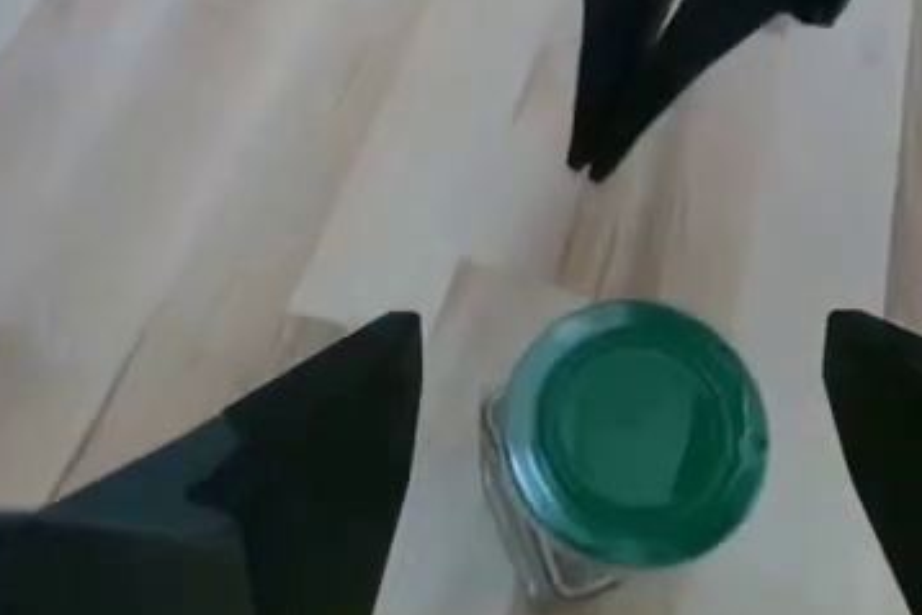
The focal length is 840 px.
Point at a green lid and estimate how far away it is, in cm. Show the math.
Position in the image: (632, 407)
Endpoints: (634, 302), (634, 564)
Size in pixels = 564 - 302 = 262 px
Physical size ≈ 4.3 cm
Depth = focal length · physical size / size in pixels = 840 · 4.3 / 262 = 13.8 cm
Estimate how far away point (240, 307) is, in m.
0.251
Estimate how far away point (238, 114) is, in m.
0.282
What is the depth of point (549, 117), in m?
0.292
